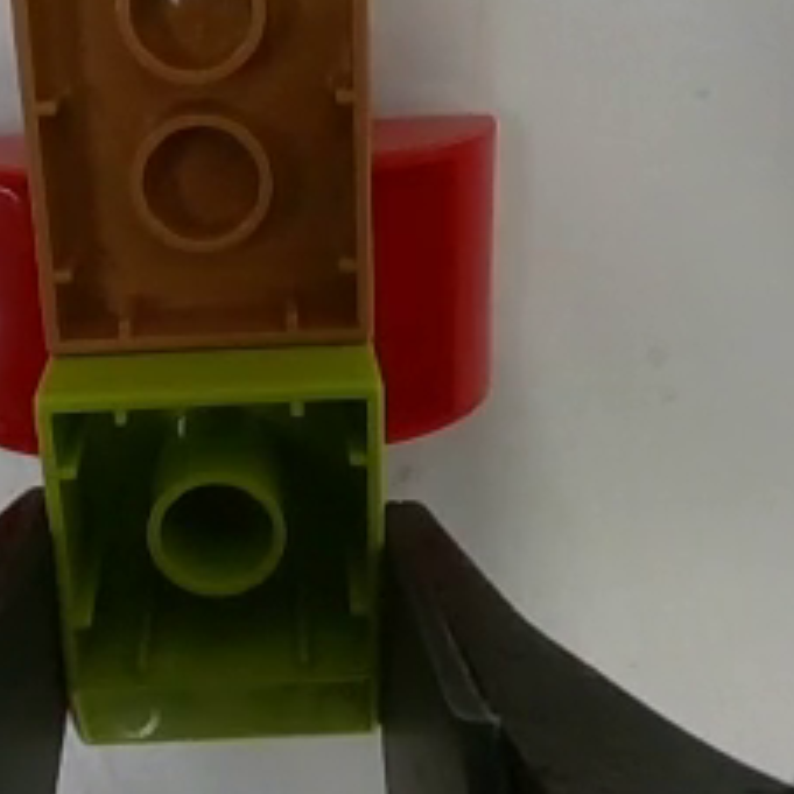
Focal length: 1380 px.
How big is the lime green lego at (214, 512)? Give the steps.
Real span ≈ 3.9 cm
Opposite edges: (208, 351), (223, 735)
Span in pixels = √((223 − 208)² + (735 − 351)²) = 384 px
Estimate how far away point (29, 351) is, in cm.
14.2
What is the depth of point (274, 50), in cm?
12.4
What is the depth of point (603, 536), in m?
0.176
